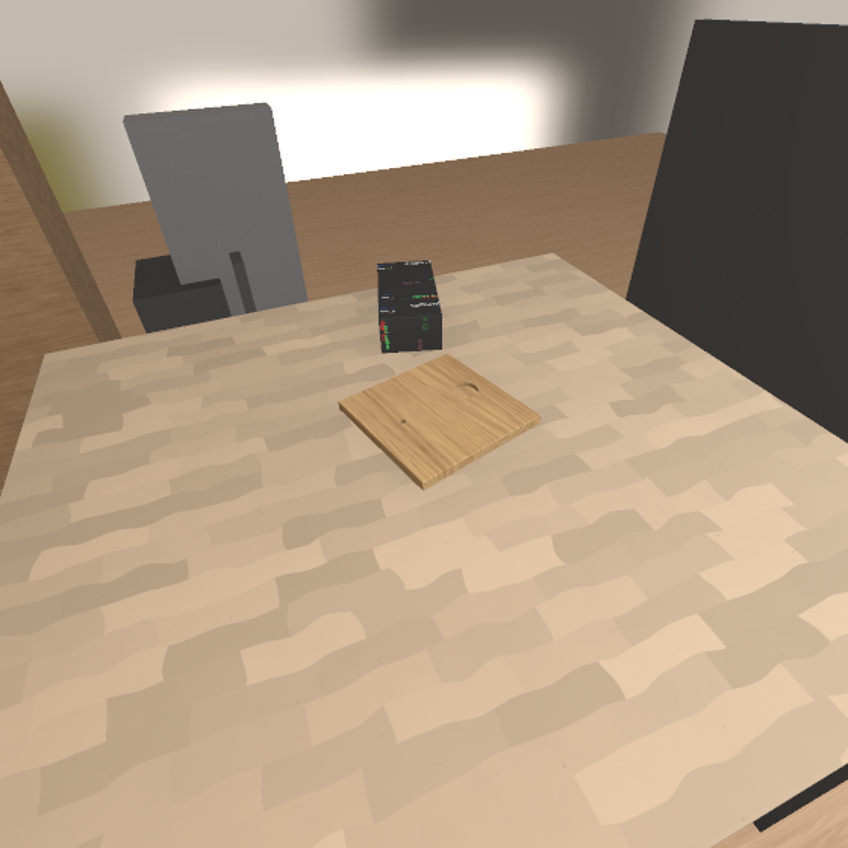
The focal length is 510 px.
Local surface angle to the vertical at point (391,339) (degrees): 0
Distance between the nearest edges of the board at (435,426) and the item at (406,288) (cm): 2
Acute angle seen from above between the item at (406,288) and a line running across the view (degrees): 86
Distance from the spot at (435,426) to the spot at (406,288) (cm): 22
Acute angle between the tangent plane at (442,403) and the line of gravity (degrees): 90
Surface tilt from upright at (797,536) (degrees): 90
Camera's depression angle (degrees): 40
